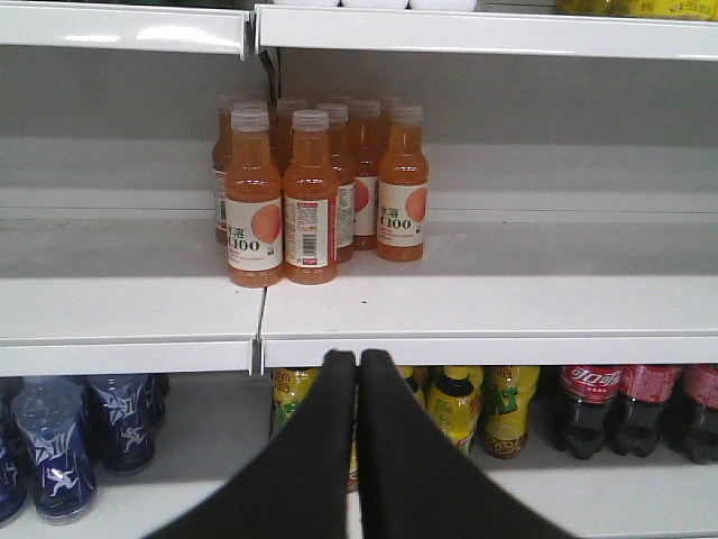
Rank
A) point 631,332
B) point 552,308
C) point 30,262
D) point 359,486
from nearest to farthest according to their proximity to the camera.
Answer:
point 359,486
point 631,332
point 552,308
point 30,262

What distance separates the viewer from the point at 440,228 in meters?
0.84

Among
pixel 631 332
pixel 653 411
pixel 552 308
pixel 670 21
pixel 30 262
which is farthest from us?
pixel 653 411

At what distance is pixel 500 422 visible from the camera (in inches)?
30.83

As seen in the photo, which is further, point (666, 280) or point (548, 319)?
point (666, 280)

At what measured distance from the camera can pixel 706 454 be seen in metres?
0.80

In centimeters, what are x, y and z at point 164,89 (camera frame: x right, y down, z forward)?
(-26.4, -22.3, 77.4)

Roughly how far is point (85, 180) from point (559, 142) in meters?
0.70

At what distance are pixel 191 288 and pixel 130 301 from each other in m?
0.07

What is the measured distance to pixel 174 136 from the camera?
799 mm

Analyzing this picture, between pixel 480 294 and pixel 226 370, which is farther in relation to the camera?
pixel 480 294

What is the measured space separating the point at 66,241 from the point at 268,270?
30.0 cm

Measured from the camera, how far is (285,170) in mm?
635

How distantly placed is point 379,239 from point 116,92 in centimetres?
41.4

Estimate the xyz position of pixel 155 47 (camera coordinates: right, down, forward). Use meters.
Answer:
(-0.150, -0.152, 0.419)

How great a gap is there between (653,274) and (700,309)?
0.09m

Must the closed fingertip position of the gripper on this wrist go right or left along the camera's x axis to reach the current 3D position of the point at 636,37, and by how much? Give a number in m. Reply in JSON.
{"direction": "right", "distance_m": 0.228}

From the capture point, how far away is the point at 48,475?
0.66 meters

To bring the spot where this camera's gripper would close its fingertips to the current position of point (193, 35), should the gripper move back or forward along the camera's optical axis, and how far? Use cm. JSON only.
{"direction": "forward", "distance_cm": 30.9}

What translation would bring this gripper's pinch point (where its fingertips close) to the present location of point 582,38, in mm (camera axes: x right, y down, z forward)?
(183, -201, 331)

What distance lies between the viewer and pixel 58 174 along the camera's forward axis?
80.4 centimetres

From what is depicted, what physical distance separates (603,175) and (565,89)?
0.15 m

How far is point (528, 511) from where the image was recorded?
6.4cm

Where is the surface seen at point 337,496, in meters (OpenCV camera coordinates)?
(-0.002, 0.029, 0.067)

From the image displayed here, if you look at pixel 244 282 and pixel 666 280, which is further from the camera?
pixel 666 280

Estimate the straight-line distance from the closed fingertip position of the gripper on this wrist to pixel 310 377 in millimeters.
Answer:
600

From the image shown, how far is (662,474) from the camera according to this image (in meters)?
0.79
